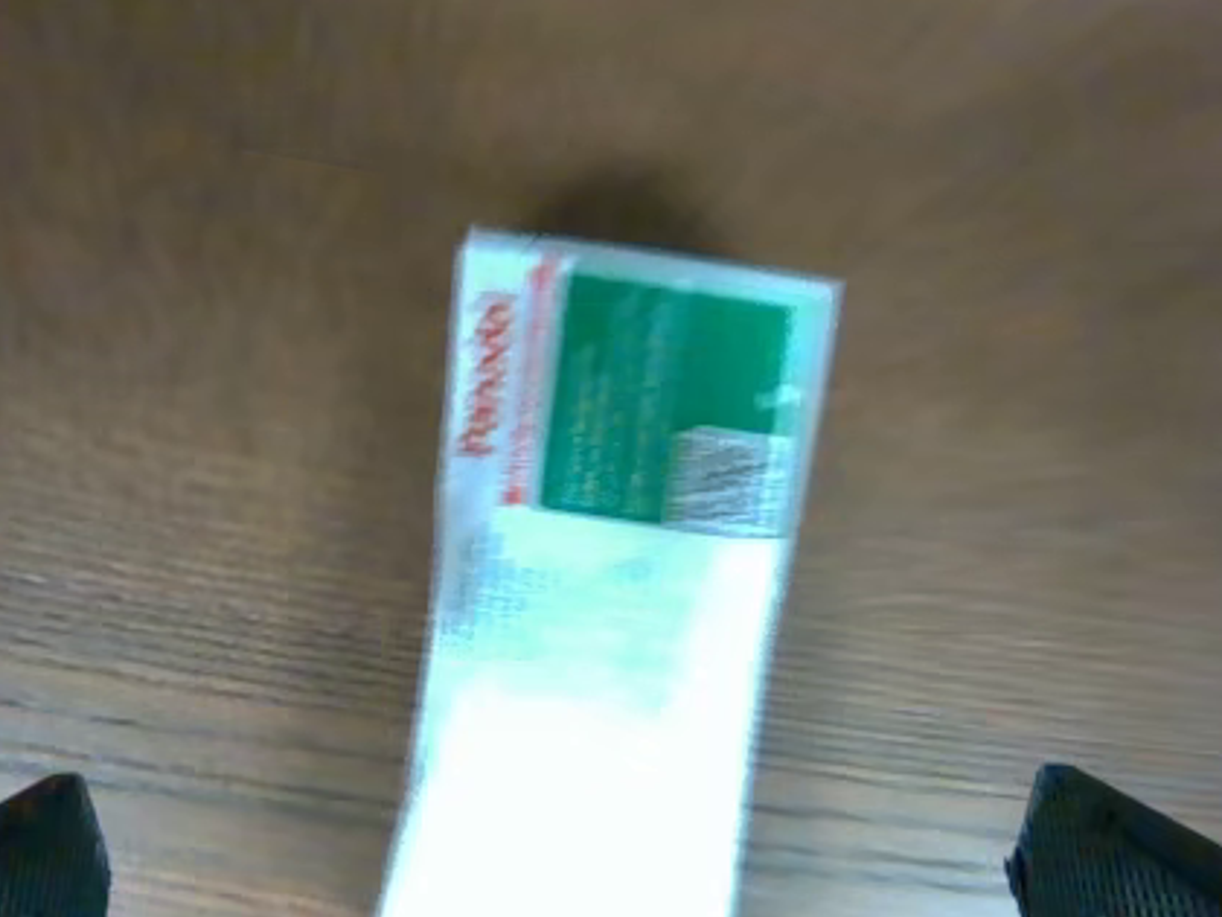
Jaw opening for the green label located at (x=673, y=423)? roughly 3 cm
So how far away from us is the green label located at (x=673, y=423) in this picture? About 13 cm.
